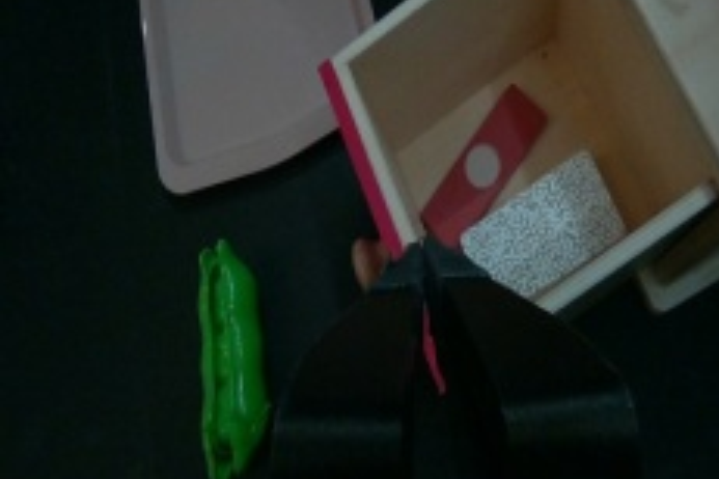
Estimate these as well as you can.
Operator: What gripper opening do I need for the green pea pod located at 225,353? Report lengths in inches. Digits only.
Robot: 1.2
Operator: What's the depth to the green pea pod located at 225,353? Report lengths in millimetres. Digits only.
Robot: 243
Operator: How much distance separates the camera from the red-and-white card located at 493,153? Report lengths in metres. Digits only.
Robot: 0.266
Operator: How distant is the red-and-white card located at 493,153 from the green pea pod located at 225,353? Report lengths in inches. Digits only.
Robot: 6.3
